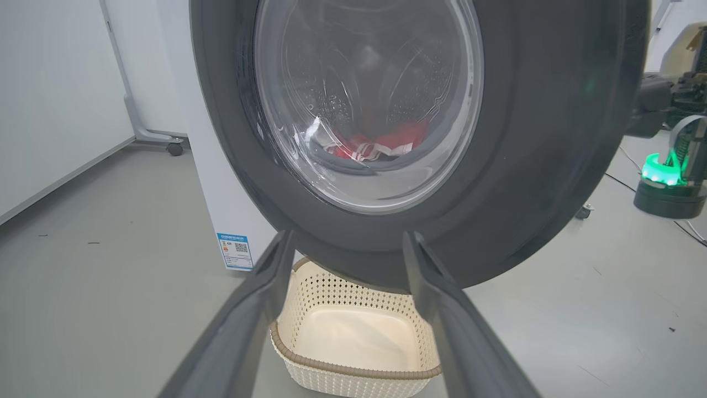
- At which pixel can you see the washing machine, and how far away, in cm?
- (x=221, y=188), 50.9 cm
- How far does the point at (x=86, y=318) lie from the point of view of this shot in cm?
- 53.7 cm
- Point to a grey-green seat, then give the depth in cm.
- I'd need a view that shows the grey-green seat, and this one doesn't.
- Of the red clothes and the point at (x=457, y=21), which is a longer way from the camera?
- The red clothes
